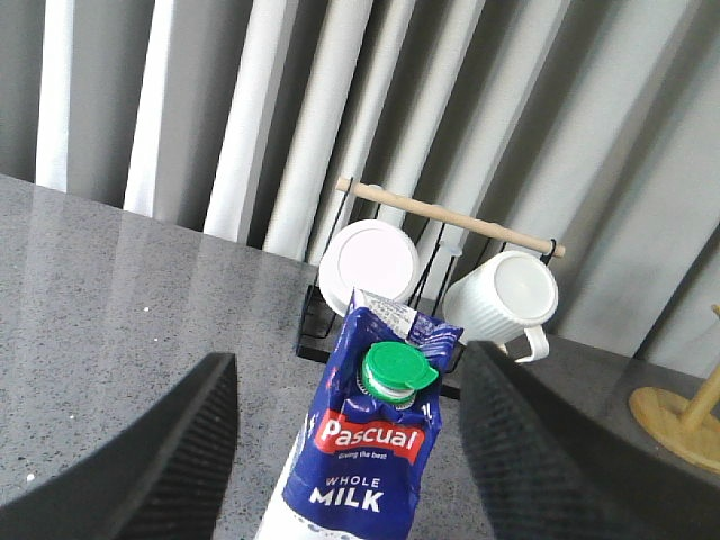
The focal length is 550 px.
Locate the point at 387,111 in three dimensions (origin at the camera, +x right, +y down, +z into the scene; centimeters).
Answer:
(3.3, -16.5, 68.5)

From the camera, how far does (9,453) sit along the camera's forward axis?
382mm

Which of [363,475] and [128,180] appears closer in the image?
[363,475]

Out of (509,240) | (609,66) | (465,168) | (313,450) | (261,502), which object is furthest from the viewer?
(465,168)

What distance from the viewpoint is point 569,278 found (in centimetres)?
79.3

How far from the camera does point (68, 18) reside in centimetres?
62.5

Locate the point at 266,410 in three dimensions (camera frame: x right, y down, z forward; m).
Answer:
(-0.085, 0.147, 0.495)

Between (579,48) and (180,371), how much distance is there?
560 millimetres

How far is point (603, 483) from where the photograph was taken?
69 mm

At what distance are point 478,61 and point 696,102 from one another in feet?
0.87

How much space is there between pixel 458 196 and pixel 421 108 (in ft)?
0.42

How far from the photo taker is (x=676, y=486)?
0.07 meters

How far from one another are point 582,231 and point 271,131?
437 millimetres

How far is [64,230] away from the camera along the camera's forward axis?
2.136 feet

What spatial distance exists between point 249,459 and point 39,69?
21.97 inches

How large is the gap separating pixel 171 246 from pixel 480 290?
0.39 metres

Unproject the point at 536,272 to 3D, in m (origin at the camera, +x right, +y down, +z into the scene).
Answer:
(0.171, 0.027, 0.540)

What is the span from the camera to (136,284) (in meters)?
0.60

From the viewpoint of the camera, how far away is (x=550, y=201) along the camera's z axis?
71.2 cm

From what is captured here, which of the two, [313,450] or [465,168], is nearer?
[313,450]

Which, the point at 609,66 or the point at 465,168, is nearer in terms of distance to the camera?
the point at 609,66

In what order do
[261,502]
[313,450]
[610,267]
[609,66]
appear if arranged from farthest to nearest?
[610,267] → [609,66] → [261,502] → [313,450]

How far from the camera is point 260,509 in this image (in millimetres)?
405
